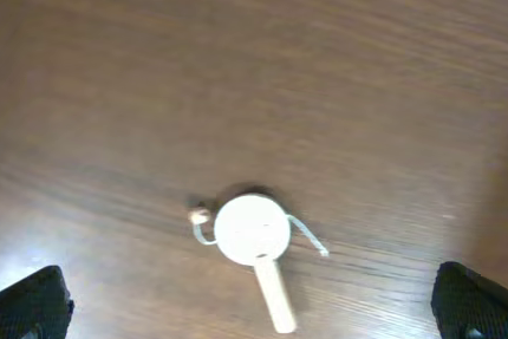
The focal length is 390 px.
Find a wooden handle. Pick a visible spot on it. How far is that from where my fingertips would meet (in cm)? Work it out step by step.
Where the fingertips would meet: at (252, 286), depth: about 9.5 cm
Wooden handle: at (266, 267), depth: about 26.7 cm
Forward = object depth - fingertip depth = 26.7 - 9.5 = 17.2 cm
Right of the fingertips: about 0.8 cm
Down from the fingertips: about 4.8 cm
Straight-line distance = sqrt(forward^2 + right^2 + down^2) = sqrt(17.2^2 + 0.8^2 + 4.8^2) = 17.9 cm
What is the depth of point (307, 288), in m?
0.281
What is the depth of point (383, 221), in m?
0.270
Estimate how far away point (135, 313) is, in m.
0.292
